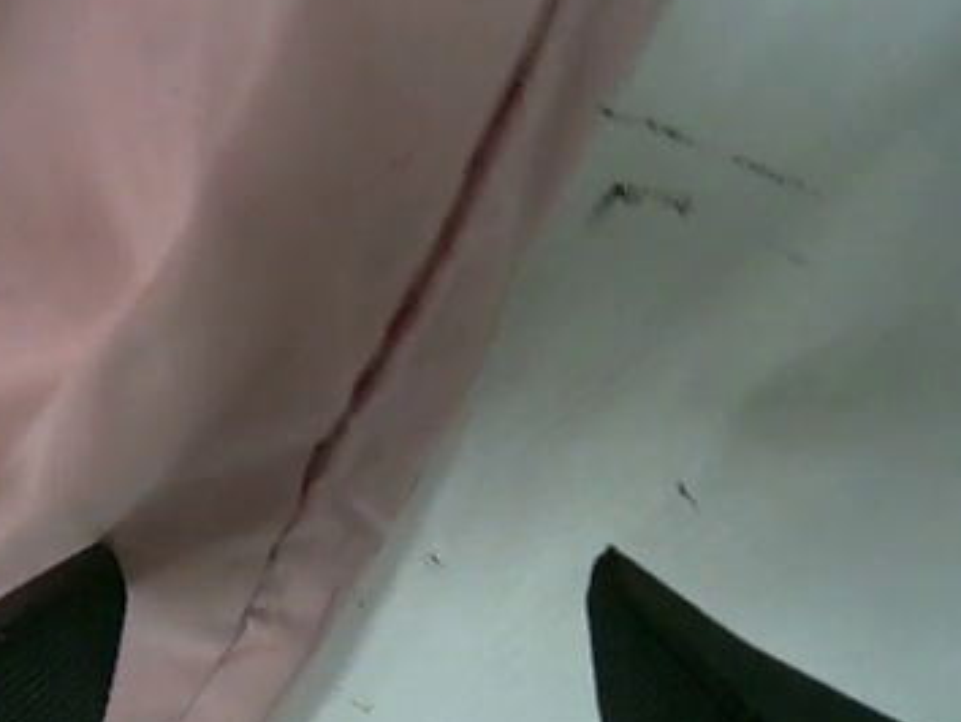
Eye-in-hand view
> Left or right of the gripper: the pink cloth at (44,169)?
Left.
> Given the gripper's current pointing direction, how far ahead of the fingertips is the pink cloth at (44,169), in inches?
1.8 inches.
